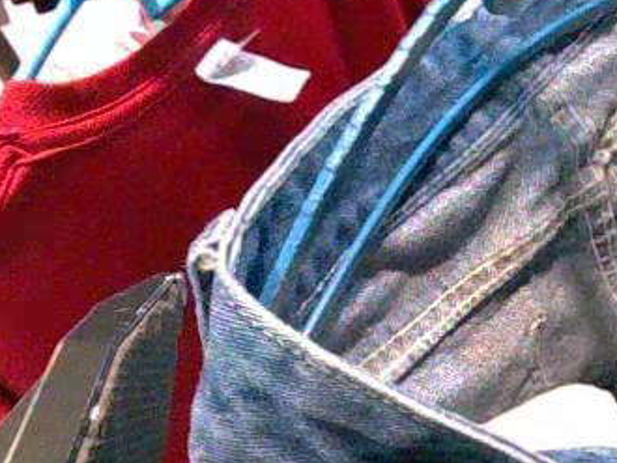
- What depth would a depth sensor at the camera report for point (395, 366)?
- Around 19.3cm
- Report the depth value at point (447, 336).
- Around 19.7cm
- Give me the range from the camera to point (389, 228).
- Around 19.6cm
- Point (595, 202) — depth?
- Around 20.6cm
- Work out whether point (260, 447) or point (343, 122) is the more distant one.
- Point (343, 122)
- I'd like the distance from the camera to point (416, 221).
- Around 19.4cm
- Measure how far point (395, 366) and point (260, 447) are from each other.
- Around 5.4cm
